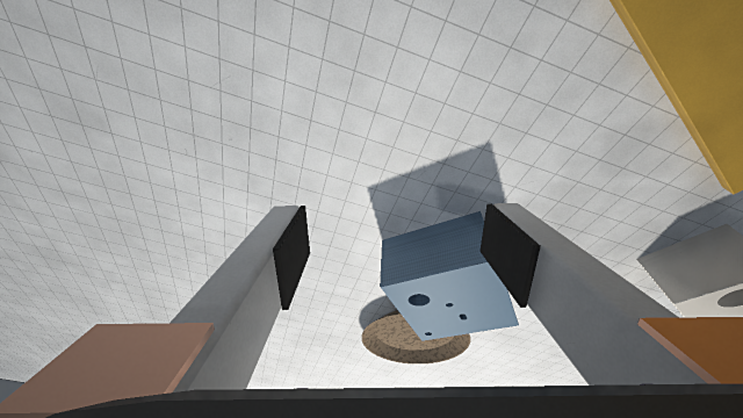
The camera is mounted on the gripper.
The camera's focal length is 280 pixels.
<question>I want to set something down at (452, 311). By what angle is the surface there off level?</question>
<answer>Approximately 1°</answer>
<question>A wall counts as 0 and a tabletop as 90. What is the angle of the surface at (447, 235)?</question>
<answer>Approximately 0°</answer>
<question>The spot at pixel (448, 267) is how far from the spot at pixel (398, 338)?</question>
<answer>Approximately 21 centimetres</answer>
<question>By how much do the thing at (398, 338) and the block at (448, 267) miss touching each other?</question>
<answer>Approximately 1 centimetre</answer>
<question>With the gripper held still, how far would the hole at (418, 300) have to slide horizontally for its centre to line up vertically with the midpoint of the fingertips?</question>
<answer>Approximately 13 centimetres</answer>
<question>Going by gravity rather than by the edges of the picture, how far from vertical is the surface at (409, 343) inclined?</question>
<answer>Approximately 90°</answer>
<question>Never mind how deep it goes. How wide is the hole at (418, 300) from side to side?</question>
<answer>Approximately 2 centimetres</answer>
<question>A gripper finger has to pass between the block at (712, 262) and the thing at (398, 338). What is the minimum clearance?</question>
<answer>Approximately 18 centimetres</answer>
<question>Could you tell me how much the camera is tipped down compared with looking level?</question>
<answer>Approximately 50°</answer>
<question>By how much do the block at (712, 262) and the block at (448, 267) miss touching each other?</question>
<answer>Approximately 12 centimetres</answer>
